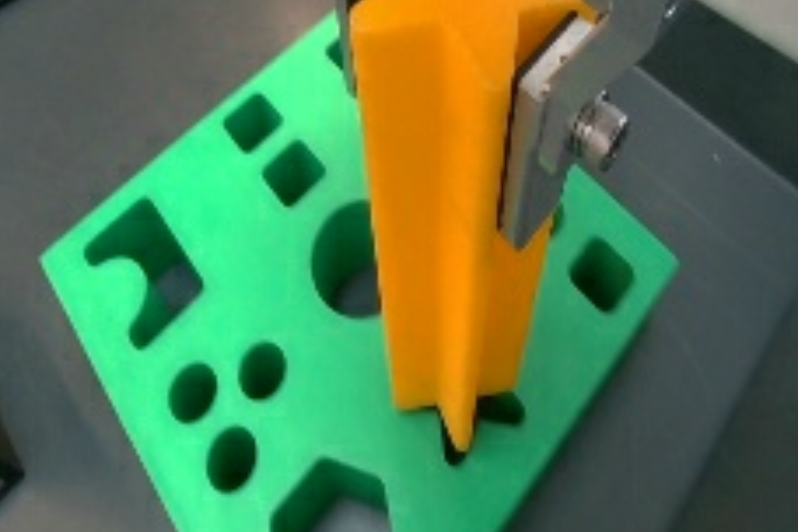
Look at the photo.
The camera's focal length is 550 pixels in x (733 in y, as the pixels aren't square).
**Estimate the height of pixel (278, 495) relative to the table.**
About 5.0 centimetres.

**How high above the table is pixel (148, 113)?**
About 0.0 centimetres.

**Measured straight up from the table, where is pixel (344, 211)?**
About 4.6 centimetres.

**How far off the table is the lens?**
About 28.4 centimetres.

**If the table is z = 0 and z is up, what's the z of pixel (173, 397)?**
About 4.6 centimetres.

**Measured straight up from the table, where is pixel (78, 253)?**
About 5.0 centimetres.

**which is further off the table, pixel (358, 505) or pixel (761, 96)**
Pixel (761, 96).

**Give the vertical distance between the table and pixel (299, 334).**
About 5.0 centimetres.

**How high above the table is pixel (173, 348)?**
About 5.0 centimetres.

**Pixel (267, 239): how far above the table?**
About 5.0 centimetres.

